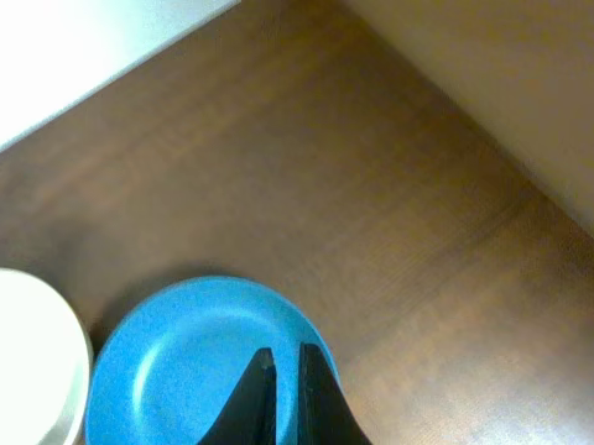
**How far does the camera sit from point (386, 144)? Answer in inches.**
17.0 in.

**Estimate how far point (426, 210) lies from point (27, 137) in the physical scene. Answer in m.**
0.455 m.

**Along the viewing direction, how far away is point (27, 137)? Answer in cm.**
45.2 cm.

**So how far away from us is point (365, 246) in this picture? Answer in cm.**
39.7 cm.

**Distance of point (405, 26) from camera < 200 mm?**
No.

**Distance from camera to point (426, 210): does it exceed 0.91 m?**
No.

